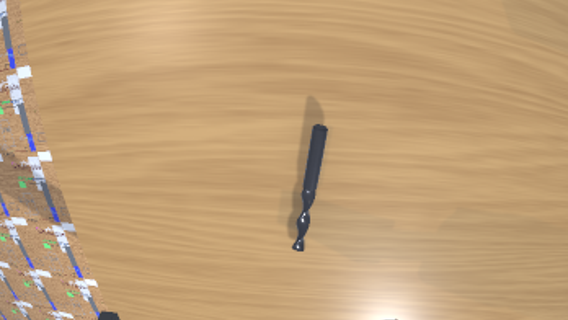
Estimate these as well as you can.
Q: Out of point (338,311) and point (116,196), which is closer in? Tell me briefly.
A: Closer: point (116,196)
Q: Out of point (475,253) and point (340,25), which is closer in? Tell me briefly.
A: Closer: point (340,25)
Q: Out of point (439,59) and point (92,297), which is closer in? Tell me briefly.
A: Closer: point (439,59)
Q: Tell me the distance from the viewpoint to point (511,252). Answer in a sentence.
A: Its depth is about 22.1 centimetres.
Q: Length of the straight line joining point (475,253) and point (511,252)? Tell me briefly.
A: Somewhere around 3.3 centimetres.
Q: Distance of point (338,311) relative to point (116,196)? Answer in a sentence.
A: The distance is about 19.1 centimetres.
